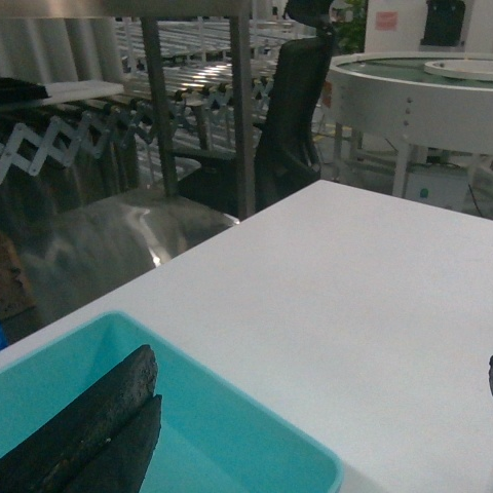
- Report fingertip-to-blue box at (193, 456) range. Tell me briefly.
- 29.4 cm.
